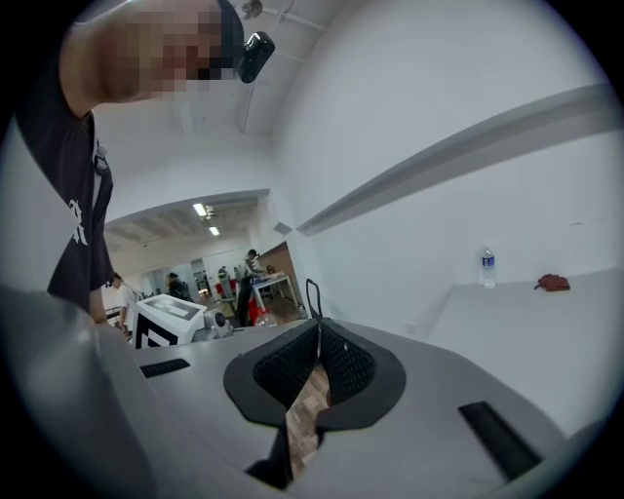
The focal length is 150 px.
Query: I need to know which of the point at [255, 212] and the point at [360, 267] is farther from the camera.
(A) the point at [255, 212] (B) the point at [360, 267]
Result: A
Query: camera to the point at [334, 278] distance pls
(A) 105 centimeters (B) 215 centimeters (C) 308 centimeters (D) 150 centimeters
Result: D
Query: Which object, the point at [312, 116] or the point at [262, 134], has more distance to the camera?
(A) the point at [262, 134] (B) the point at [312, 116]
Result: A
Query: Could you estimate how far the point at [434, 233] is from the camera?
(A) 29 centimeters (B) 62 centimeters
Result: B
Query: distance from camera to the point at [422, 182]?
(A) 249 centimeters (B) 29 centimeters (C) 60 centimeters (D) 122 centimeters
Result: C
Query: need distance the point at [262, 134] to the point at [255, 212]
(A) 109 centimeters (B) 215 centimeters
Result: B
